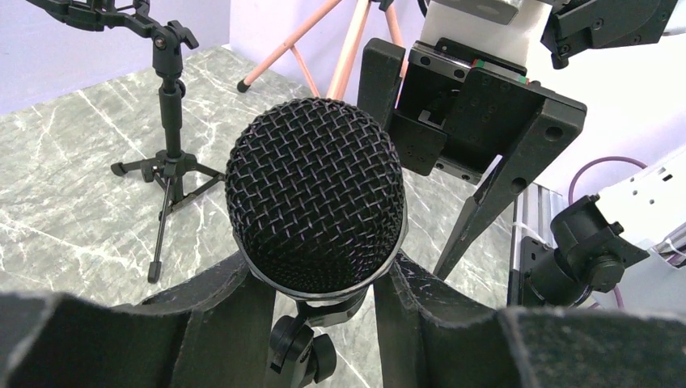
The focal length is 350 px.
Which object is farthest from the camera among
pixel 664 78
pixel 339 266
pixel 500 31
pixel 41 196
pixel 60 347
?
pixel 664 78

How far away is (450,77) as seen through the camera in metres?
0.189

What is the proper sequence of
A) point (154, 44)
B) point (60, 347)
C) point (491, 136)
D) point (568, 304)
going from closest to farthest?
point (60, 347) < point (491, 136) < point (154, 44) < point (568, 304)

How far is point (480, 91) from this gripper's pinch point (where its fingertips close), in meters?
0.112

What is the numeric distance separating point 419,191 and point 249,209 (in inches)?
20.41

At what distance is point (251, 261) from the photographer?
0.096 m

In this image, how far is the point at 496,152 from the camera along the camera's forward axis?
210 mm

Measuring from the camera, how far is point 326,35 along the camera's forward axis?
0.708 metres

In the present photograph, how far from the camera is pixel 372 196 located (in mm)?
96

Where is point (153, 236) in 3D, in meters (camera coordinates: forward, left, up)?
(0.392, 0.213, -0.045)

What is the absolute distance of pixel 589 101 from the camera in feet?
1.943

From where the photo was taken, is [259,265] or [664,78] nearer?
[259,265]

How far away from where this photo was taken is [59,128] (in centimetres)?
47.1

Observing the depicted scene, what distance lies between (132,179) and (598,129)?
29.37 inches

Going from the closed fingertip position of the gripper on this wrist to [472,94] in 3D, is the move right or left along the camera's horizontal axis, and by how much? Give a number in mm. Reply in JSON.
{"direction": "right", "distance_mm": 76}

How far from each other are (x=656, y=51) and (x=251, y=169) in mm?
691

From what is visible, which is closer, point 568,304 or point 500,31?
point 500,31

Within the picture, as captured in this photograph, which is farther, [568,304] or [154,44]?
[568,304]

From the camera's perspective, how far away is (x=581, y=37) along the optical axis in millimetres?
220

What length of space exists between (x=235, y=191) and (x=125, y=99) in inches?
22.80

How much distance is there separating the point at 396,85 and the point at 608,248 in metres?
0.341

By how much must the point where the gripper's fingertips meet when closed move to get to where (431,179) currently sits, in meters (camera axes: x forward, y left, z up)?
(0.474, -0.165, 0.048)

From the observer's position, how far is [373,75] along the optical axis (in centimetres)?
18.9

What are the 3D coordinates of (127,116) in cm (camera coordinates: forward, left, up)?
(52.4, 32.5, 12.0)

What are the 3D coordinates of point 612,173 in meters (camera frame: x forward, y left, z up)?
(0.640, -0.502, 0.042)

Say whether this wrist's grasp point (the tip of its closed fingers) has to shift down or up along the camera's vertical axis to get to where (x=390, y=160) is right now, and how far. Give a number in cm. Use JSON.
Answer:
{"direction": "up", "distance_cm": 2.7}

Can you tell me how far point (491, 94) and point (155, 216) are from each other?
1.265 ft
